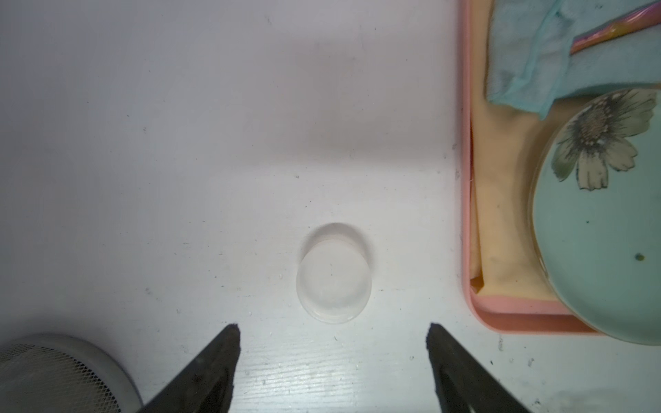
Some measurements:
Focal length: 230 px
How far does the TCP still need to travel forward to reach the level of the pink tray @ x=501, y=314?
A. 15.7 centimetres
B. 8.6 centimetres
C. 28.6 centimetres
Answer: B. 8.6 centimetres
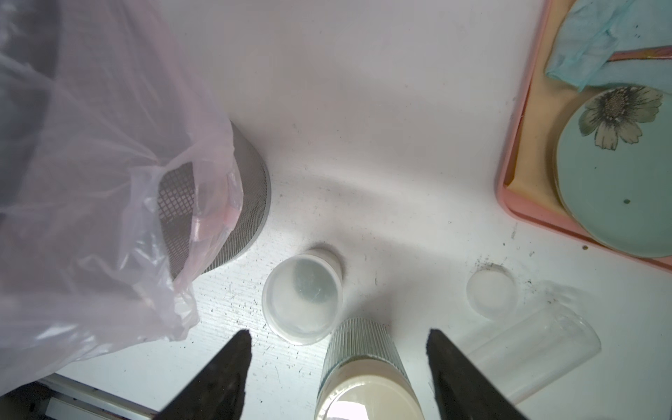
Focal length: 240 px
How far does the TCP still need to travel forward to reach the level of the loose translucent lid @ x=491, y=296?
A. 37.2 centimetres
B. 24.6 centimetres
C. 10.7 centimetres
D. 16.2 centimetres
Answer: D. 16.2 centimetres
